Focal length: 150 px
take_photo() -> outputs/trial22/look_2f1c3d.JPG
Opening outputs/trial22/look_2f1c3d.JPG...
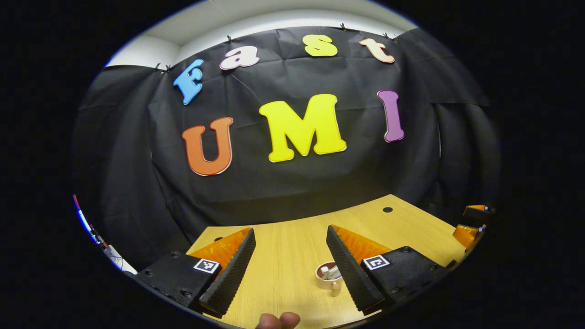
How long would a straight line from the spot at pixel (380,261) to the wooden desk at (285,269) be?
41.7 centimetres
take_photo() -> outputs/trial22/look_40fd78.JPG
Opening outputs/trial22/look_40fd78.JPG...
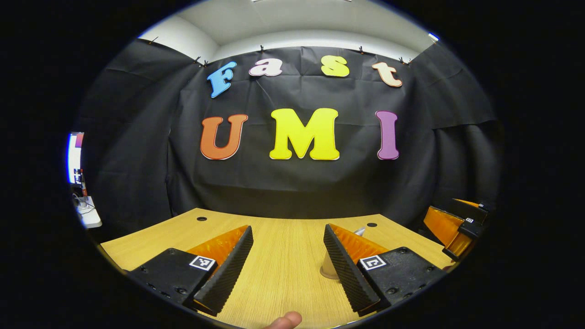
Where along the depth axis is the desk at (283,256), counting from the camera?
31.0 centimetres
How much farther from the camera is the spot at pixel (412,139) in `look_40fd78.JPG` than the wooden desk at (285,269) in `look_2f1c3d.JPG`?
12.7 centimetres
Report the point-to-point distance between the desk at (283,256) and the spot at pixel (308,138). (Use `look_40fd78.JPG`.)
43.4 centimetres
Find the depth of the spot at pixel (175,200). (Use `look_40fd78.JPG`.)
54.3 centimetres
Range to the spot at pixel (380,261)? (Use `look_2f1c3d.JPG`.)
5.7 centimetres
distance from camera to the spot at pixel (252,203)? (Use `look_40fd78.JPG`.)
54.0 centimetres
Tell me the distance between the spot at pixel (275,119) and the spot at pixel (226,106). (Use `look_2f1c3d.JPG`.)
25.5 centimetres
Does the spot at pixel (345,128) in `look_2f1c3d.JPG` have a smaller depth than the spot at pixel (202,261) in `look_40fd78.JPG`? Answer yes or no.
no
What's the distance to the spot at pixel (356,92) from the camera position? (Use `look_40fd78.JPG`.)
49.6 centimetres
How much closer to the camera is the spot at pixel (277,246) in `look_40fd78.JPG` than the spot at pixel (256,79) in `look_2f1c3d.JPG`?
19.4 centimetres
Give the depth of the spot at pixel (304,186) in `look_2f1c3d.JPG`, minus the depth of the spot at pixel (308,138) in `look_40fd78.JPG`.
10.9 centimetres
